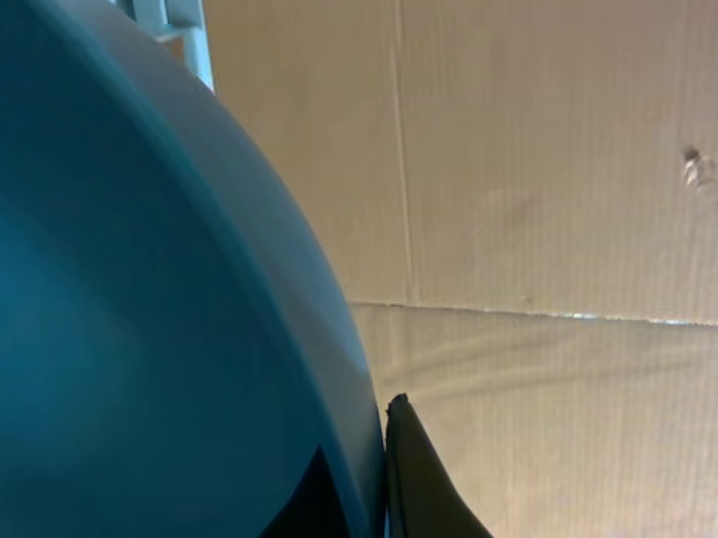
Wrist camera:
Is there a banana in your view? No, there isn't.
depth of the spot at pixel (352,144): 395 mm
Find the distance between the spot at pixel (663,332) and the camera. 350 mm
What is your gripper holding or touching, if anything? The rim of a curved blue object.
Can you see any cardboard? Yes, brown cardboard.
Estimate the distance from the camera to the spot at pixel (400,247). 408 mm
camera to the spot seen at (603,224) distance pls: 341 mm
